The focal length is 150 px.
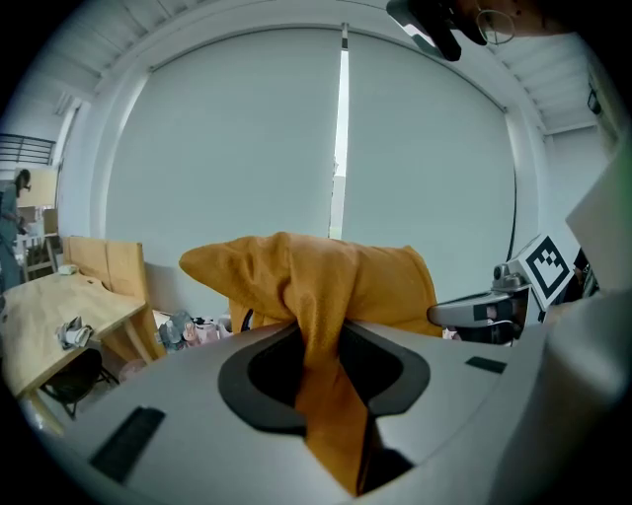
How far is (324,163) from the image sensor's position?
0.64m

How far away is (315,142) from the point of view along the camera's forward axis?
61.8 cm

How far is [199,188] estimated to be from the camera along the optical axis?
0.61 m

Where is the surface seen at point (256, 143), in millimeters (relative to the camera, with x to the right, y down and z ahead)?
(-294, -518, 597)

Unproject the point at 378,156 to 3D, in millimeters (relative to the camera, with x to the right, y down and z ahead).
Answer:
(289, -447, 605)

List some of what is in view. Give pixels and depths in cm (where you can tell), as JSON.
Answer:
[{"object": "orange cushion", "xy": [317, 287], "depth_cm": 9.9}, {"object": "pale window blind", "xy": [248, 149]}, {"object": "wooden table", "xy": [60, 316]}]

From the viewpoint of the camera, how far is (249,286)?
4.18 inches

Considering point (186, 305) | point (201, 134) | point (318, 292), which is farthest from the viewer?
point (186, 305)

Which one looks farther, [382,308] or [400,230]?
[400,230]

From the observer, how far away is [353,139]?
58.7 centimetres

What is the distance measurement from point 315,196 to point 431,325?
64.6 centimetres

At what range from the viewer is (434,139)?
600 millimetres

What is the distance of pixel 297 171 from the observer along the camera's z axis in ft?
2.10

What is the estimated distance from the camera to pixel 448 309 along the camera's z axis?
5.14 inches

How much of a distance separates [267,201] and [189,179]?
468 mm

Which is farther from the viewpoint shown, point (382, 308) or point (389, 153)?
point (389, 153)

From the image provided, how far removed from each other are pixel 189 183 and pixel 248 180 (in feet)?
1.14

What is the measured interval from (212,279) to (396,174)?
0.80 m
